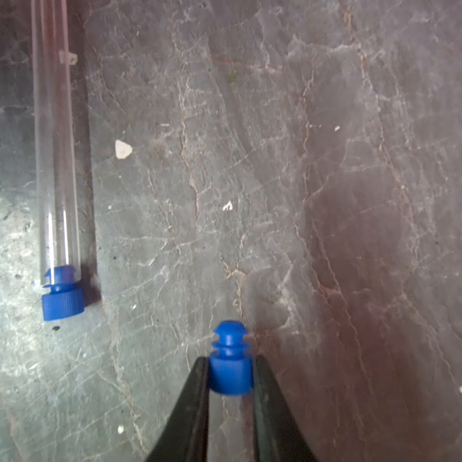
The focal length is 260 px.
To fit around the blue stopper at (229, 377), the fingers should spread 1.5 centimeters.
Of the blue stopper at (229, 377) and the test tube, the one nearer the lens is the blue stopper.
